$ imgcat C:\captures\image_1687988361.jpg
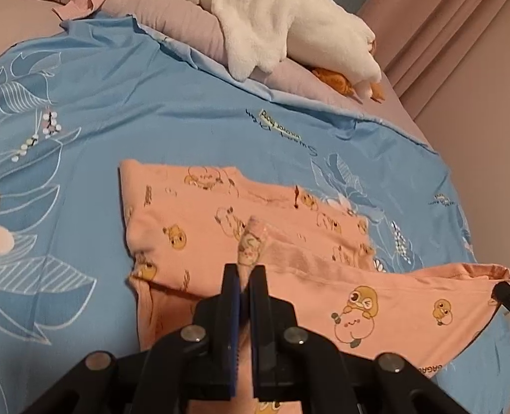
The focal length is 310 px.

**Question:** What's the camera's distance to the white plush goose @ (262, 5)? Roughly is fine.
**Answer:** Around 23 in.

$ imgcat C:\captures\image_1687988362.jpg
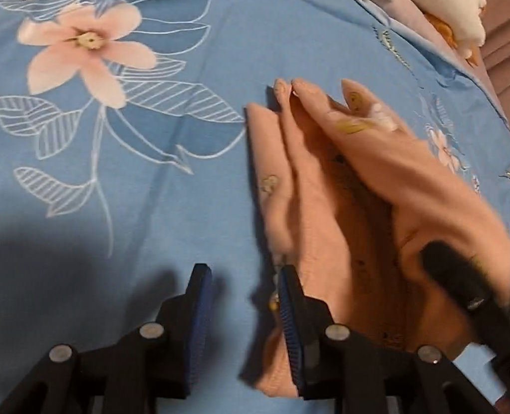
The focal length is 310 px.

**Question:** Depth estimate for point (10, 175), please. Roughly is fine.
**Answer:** Around 5 in.

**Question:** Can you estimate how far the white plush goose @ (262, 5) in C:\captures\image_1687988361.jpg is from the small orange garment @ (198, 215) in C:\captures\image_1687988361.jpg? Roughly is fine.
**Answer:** Around 21 in.

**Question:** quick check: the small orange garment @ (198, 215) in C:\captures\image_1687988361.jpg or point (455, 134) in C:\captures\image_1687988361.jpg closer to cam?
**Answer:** The small orange garment @ (198, 215) in C:\captures\image_1687988361.jpg.

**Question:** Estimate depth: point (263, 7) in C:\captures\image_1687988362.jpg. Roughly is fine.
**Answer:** Around 11 in.

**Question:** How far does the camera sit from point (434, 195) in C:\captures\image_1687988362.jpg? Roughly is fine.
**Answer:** Around 5 in.

